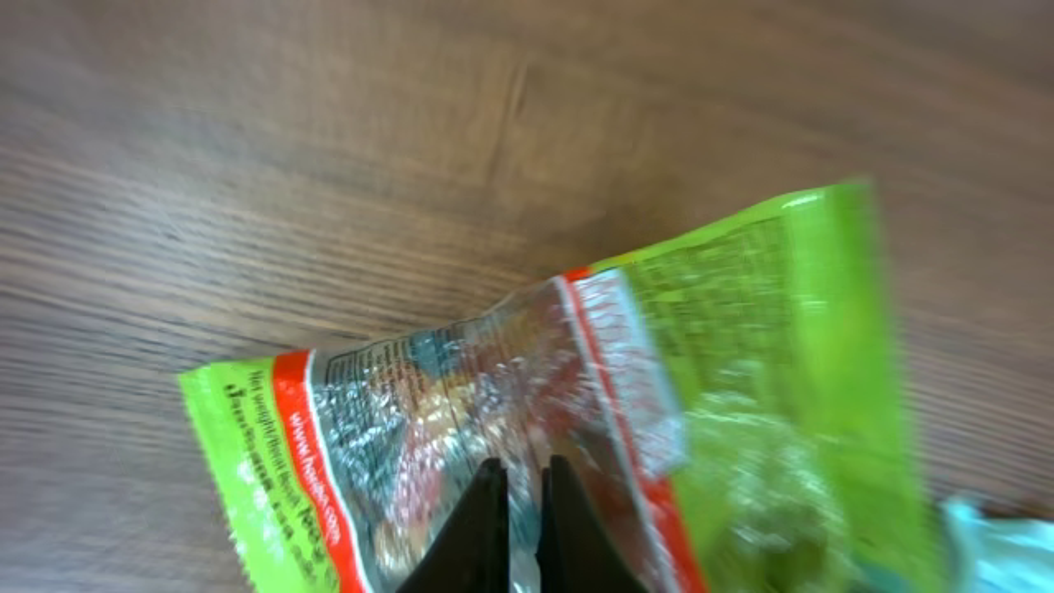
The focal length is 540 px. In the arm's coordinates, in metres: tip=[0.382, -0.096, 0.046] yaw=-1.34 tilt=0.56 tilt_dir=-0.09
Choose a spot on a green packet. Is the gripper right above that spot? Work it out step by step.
Green packet: at (685, 368)
Going straight down, the gripper lands at: (501, 453)
Error right in the image: about 0.048 m
Error up in the image: about 0.020 m
Image right, in the arm's axes = (cos(yaw), sin(yaw)) = (cos(-1.34), sin(-1.34)) = (0.229, -0.973)
Image up, in the arm's axes = (-sin(yaw), cos(yaw)) = (0.973, 0.229)
Move = error right * image right + error up * image up = 0.048 * (0.229, -0.973) + 0.020 * (0.973, 0.229) = (0.030, -0.042) m
New position = tip + move = (0.382, -0.096) + (0.030, -0.042) = (0.412, -0.138) m
Length of the move = sqrt(0.030^2 + (-0.042)^2) = 0.052 m
Lined up (within 0.02 m)? 0.052 >= 0.02, so no
